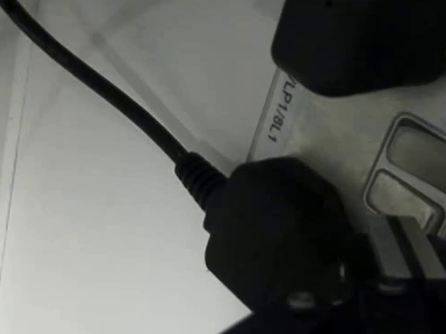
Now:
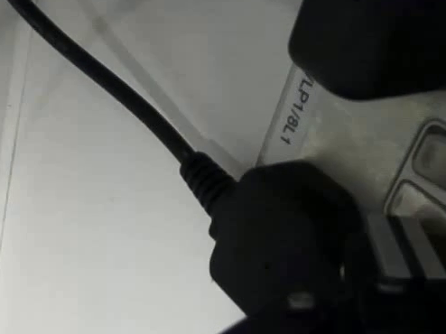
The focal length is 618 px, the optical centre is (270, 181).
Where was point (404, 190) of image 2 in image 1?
[381, 178]
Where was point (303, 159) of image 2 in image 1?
[289, 155]
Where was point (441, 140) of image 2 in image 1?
[411, 131]
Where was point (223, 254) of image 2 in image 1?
[217, 247]
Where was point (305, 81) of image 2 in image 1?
[288, 83]
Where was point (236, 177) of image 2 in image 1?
[227, 173]
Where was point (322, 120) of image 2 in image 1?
[305, 118]
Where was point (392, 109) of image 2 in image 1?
[367, 106]
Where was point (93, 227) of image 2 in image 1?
[93, 230]
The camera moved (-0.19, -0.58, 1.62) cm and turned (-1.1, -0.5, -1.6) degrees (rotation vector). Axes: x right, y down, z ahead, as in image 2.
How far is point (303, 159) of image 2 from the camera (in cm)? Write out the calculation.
Same point in image 1: (289, 155)
Lens distortion: small
Without the rotation = (289, 155) rotated by (1.1, 0.5, 1.6) degrees = (295, 144)
Disparity in y = 144 − 159 = -15 px
Pixels from centre = 144 − 181 = -37 px
Depth = (focal length × move down − pixels from centre × move ahead) / disparity = (618 × (-0.58) − (-37) × 1.62) / (-15) = (-358.44 − (-59.94)) / (-15) = -298.5 / (-15) = 19.9 cm
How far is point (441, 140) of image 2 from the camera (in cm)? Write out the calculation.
Same point in image 1: (411, 131)
Lens distortion: small
Without the rotation = (411, 131) rotated by (1.1, 0.5, 1.6) degrees = (418, 123)
Disparity in x = 418 − 441 = -23 px
Pixels from centre = 418 − 270 = 148 px
Depth = (focal length × move right − pixels from centre × move ahead) / disparity = (618 × (-0.19) − 148 × 1.62) / (-23) = (-117.42 − 239.76) / (-23) = -357.18 / (-23) = 15.5 cm
